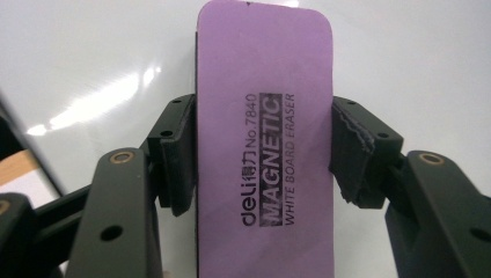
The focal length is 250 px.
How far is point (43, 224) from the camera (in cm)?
6.9
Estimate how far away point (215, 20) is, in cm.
9.7
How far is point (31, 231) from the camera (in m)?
0.06
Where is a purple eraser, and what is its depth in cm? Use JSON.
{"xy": [264, 66], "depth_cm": 10.0}
